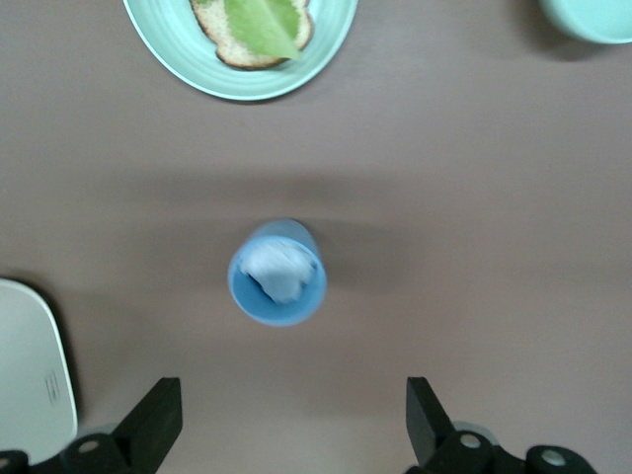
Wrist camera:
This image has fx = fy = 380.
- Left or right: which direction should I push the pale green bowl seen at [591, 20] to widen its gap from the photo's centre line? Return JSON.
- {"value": "right"}
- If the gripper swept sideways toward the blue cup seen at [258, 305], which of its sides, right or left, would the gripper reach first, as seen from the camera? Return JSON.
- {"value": "right"}
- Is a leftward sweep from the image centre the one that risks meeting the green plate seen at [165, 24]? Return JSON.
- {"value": "yes"}
